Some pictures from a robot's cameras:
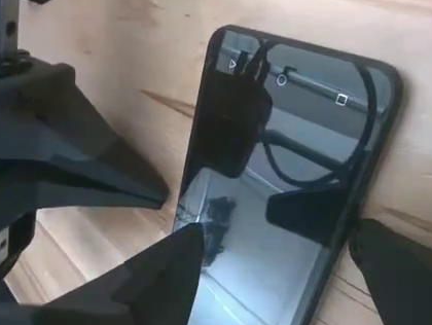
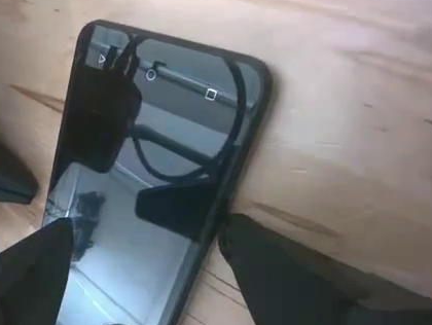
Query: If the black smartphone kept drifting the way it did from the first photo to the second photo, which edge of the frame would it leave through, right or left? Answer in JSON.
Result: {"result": "left"}
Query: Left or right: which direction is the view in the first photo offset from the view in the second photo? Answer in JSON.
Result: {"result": "left"}
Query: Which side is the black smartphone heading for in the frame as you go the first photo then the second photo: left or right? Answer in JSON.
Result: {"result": "left"}
